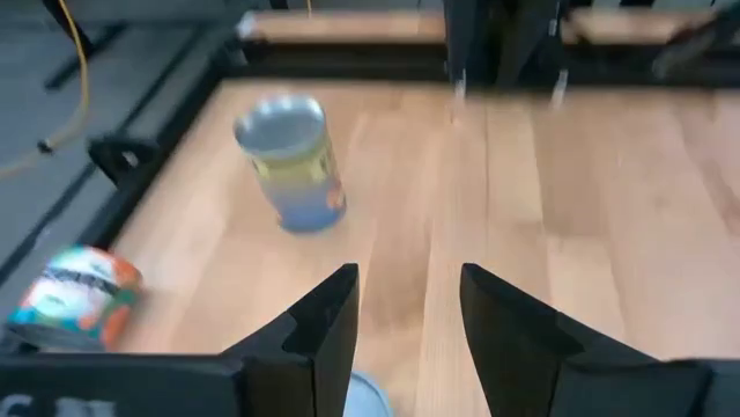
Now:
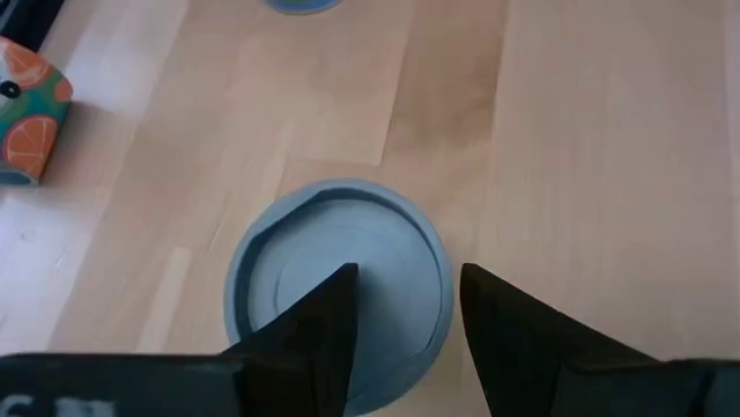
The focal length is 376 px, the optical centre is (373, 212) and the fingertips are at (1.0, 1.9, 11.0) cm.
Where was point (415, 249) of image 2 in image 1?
[375, 408]
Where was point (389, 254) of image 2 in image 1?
[361, 414]
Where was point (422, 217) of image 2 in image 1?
[379, 385]
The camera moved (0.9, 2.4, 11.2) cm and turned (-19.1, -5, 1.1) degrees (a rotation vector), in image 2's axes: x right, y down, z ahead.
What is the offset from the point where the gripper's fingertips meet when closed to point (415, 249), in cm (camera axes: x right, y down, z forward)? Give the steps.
In image 1: (375, 408)
Lens distortion: small, but the parallax is too slight for a reliable depth
Depth by eye ≈ 10.8 cm
Right of the camera = (x - centre x) · depth / focal length = (415 - 373) · 10.8 / 376 = 1.2 cm
Down from the camera = (y - centre y) · depth / focal length = (249 - 212) · 10.8 / 376 = 1.1 cm
Offset = (right, down, depth) - fingertips = (1.2, 1.1, 10.8) - (1.0, 1.9, 11.0) = (0.2, -0.8, -0.2) cm
Between the fingers? yes
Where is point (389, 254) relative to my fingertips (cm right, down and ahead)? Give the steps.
In image 1: (361, 414)
Lens distortion: small, but the parallax is too slight for a reliable depth
Depth by eye ≈ 10.9 cm
Right of the camera = (x - centre x) · depth / focal length = (389 - 373) · 10.9 / 376 = 0.5 cm
Down from the camera = (y - centre y) · depth / focal length = (254 - 212) · 10.9 / 376 = 1.2 cm
Offset = (right, down, depth) - fingertips = (0.5, 1.2, 10.9) - (1.0, 1.9, 11.0) = (-0.5, -0.7, -0.1) cm
Between the fingers? yes
